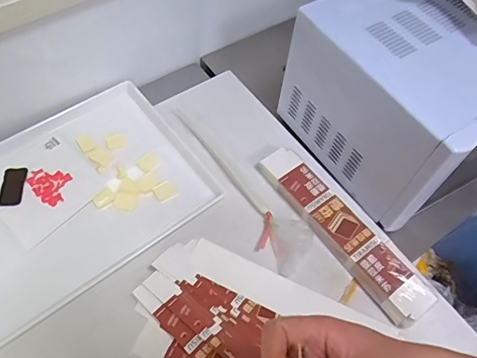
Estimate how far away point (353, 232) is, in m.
0.692
